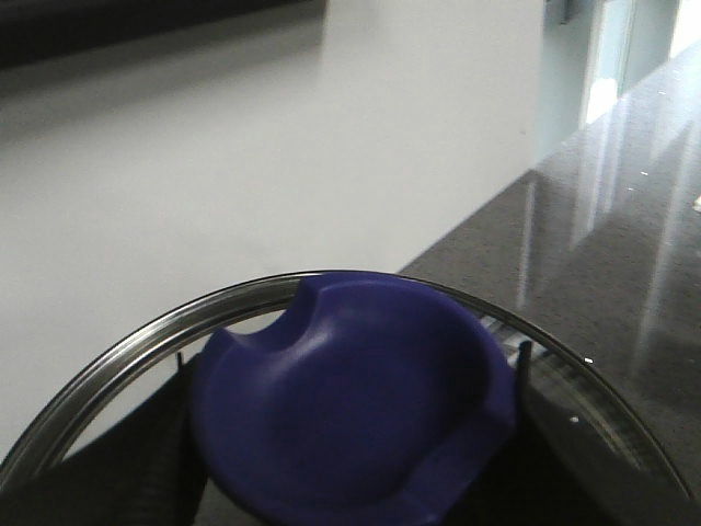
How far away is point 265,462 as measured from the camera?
8.9 centimetres

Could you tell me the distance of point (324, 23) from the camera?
406 millimetres

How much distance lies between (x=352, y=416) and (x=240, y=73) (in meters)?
0.310

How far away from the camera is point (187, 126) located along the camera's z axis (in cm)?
34.5

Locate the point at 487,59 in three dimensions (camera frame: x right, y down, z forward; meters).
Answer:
(0.152, -0.202, 0.605)

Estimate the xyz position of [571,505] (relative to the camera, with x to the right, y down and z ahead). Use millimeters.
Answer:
(29, 34, 71)

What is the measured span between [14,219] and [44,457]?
6.64 inches

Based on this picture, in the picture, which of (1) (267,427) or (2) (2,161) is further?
(2) (2,161)

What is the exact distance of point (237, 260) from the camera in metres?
0.414

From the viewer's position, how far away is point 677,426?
1.368ft

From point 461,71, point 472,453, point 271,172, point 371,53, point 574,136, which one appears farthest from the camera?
point 574,136

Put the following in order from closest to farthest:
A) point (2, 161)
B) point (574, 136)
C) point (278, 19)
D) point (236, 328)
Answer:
point (236, 328) → point (2, 161) → point (278, 19) → point (574, 136)

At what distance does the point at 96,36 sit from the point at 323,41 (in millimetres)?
210

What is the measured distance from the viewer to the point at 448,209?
65.2 cm

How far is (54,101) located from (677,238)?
639 mm

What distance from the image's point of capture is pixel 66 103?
28.5cm

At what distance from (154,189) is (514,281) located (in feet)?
1.275

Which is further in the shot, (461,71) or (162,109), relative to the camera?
(461,71)

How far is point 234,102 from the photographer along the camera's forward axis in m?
0.367

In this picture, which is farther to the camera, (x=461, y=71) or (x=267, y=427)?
(x=461, y=71)

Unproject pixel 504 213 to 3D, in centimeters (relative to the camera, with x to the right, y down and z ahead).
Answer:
(19.6, -3.6, 69.3)

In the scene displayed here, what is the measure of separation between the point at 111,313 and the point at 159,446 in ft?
0.977

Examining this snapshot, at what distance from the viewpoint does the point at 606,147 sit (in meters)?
0.843
